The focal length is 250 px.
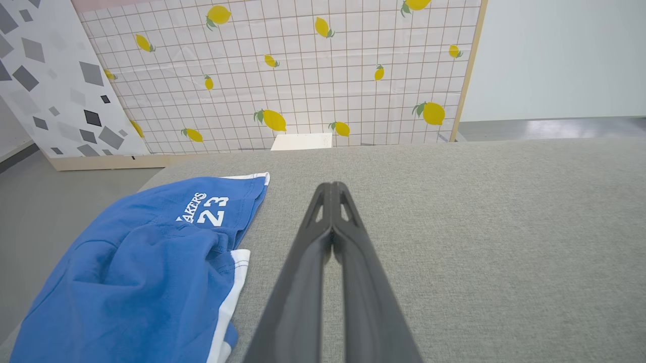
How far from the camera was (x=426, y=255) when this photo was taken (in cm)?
23.9

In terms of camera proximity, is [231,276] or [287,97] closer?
[231,276]

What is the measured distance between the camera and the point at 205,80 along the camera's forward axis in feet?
2.792

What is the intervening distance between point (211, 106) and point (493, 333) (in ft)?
3.195

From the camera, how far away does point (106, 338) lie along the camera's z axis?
14.5 centimetres

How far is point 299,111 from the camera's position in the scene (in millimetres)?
901

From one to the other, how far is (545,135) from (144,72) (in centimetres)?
166.1

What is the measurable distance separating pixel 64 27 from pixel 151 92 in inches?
12.31

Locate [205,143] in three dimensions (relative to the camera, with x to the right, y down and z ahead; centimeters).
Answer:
(-47.7, -11.2, 100.6)

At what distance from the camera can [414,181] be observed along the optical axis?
33.5cm

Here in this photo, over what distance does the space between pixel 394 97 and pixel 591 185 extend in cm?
62.5

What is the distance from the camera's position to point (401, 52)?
76.9 cm

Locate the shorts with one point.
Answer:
(142, 267)

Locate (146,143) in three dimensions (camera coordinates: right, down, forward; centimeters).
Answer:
(-73.3, -11.6, 101.9)

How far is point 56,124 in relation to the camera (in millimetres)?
972

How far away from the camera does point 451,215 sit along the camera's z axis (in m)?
0.278

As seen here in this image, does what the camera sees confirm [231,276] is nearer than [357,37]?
Yes

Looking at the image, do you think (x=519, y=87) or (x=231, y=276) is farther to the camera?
(x=519, y=87)
